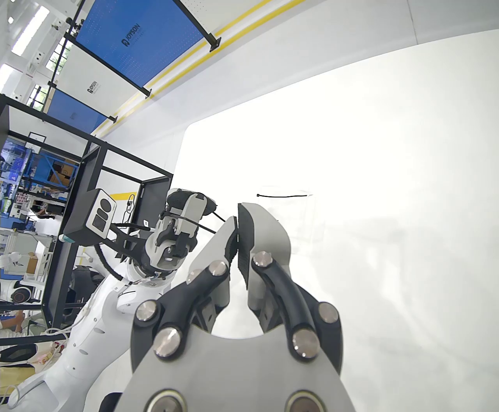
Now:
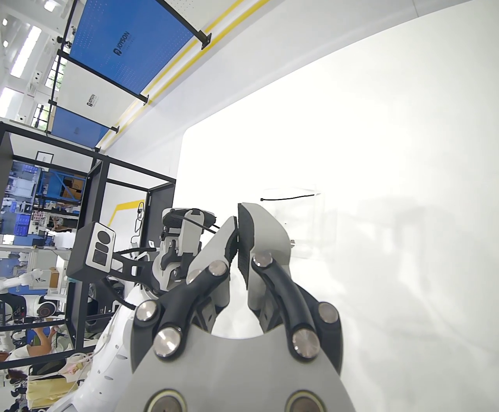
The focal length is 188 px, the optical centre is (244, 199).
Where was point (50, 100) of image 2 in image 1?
[50, 82]
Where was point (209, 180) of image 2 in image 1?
[207, 175]
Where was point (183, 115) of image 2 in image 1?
[184, 113]
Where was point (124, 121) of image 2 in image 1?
[123, 112]
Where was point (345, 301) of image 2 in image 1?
[328, 295]
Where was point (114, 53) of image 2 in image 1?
[122, 43]
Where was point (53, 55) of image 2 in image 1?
[58, 37]
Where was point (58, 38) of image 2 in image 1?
[68, 20]
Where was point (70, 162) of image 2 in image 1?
[63, 146]
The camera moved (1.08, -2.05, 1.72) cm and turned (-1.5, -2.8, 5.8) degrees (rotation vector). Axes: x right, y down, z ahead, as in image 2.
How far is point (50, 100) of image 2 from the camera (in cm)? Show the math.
In image 1: (50, 82)
Lens distortion: too large to triangulate
Depth by eye ~ 290.1 cm
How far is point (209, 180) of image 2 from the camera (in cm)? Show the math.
In image 1: (207, 175)
Lens distortion: small
With the camera's turn undone = (207, 175) rotated by (1.5, 2.8, -5.8) degrees = (214, 174)
Parallax in y = 174 - 180 = -6 px, too small to triangulate
Depth by eye ~ 50.7 cm
